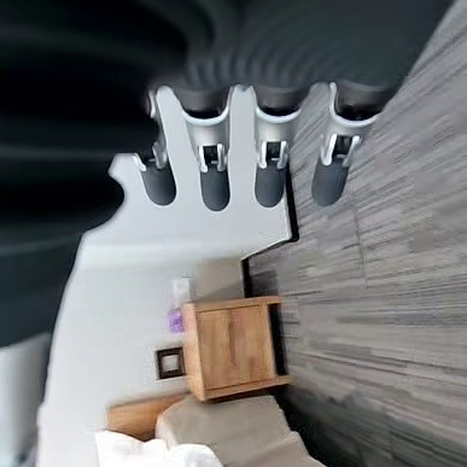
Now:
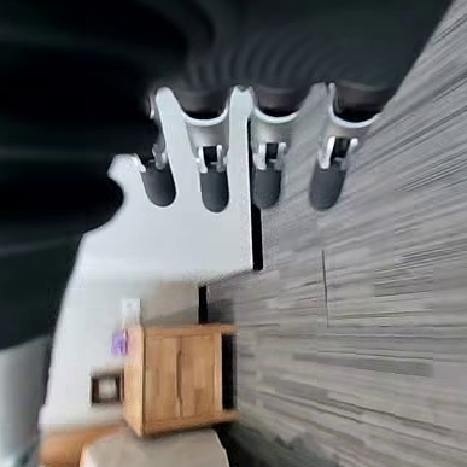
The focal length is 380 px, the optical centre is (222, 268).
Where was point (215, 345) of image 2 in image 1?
[262, 316]
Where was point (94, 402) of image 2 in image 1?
[160, 375]
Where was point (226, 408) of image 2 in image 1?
[279, 373]
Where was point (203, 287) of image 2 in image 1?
[245, 262]
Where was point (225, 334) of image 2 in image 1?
[270, 305]
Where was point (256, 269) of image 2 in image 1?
[293, 240]
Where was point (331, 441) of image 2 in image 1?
[378, 394]
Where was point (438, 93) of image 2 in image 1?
[455, 40]
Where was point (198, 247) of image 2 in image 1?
[235, 225]
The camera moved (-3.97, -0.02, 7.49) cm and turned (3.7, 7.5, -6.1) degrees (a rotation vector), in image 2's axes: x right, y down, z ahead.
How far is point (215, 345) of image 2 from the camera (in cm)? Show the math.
Same point in image 1: (262, 316)
Lens distortion: small
With the camera's turn undone = (262, 316) rotated by (-3.7, -7.5, 6.1) degrees = (206, 342)
Parallax in x = 206 − 215 = -9 px, too small to triangulate
Depth ≈ 153.6 cm
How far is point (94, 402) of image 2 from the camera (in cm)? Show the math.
Same point in image 1: (160, 375)
Lens distortion: small
With the camera's turn undone = (160, 375) rotated by (-3.7, -7.5, 6.1) degrees = (93, 396)
Parallax in y = 396 − 402 = -6 px, too small to triangulate
Depth ≈ 157.8 cm
